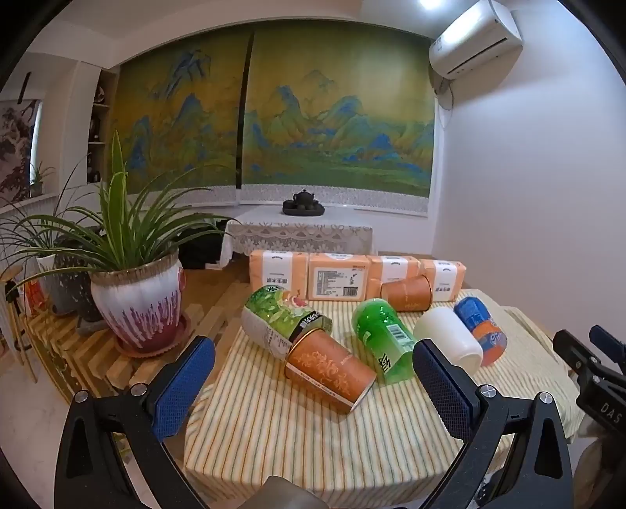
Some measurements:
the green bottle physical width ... 5 cm
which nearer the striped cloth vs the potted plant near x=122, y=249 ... the striped cloth
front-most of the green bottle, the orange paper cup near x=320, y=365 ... the orange paper cup
